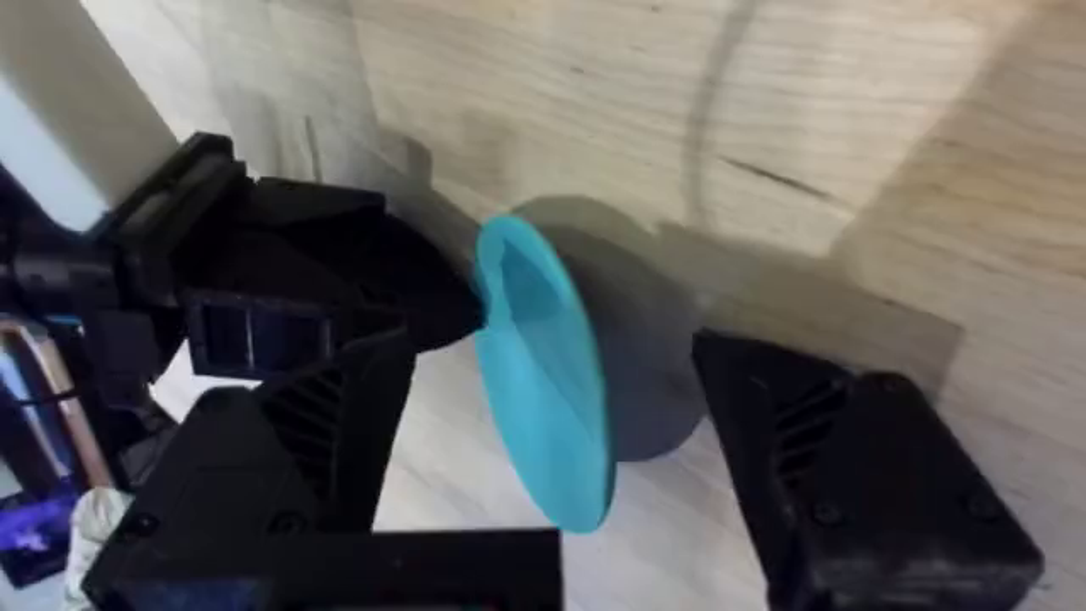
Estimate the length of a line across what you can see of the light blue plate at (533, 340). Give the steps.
True size ≈ 11.1 cm
Opposite edges: (504, 217), (582, 532)
Apparent size = sqrt((582 - 504)^2 + (532 - 217)^2) = 325 px
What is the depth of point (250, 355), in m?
0.211
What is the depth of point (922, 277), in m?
0.160
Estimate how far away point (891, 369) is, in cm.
17.4
